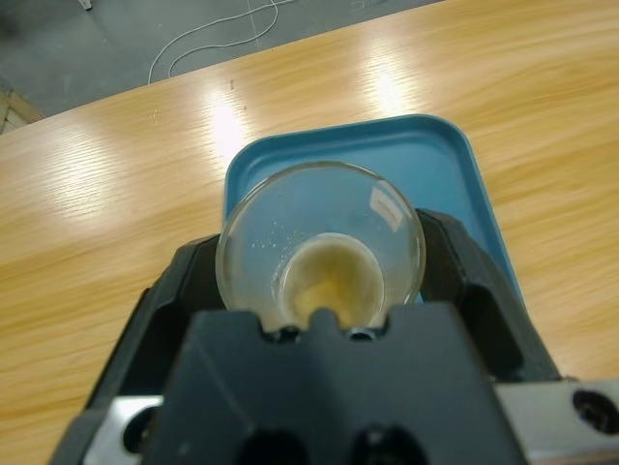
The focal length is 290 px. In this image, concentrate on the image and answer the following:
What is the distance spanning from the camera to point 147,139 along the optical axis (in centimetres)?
24.6

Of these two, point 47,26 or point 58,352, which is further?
point 47,26

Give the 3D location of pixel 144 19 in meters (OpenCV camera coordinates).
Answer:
(-1.038, -1.398, 1.702)

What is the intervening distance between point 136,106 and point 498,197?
31.1 cm

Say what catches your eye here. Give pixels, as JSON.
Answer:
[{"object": "small clear glass", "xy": [319, 243]}, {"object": "coffee", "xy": [331, 279]}]

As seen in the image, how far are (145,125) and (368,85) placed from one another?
0.645 ft

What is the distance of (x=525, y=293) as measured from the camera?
0.540 ft

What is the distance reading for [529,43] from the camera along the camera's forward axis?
0.761 ft

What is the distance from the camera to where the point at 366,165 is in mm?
207

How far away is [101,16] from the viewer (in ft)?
5.926

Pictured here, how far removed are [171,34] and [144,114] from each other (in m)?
1.855

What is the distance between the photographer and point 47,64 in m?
1.702

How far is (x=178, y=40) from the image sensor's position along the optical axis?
1567 millimetres

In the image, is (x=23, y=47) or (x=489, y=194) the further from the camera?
(x=23, y=47)

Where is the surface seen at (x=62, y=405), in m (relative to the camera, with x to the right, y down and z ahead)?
(-0.158, 0.096, 0.175)

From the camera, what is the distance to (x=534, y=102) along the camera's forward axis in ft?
0.689

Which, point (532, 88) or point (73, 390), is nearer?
point (73, 390)

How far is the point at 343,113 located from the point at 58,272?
24.8cm
